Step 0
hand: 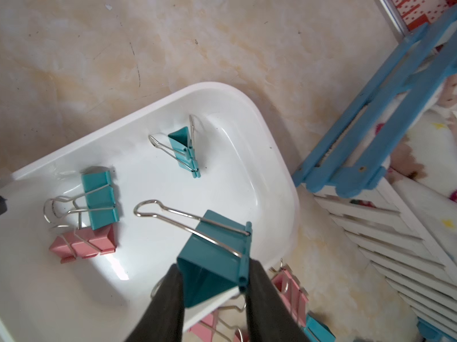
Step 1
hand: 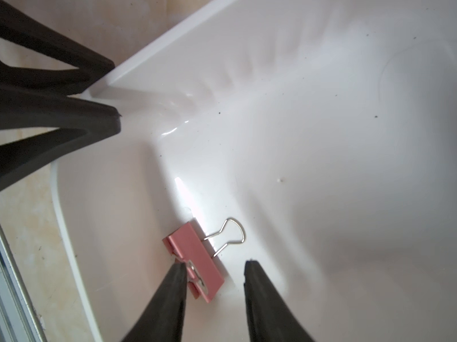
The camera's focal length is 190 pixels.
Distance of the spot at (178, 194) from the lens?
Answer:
15.5 cm
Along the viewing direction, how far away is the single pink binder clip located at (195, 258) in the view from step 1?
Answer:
14.1 cm
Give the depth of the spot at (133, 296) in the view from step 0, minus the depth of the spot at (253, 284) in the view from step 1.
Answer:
11.9 cm
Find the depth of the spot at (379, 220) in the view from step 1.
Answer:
12.9 cm
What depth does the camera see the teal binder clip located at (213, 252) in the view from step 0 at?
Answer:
9.2 cm
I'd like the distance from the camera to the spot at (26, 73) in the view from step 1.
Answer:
9.9 cm
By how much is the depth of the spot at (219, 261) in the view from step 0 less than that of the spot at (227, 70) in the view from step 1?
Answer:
3.5 cm
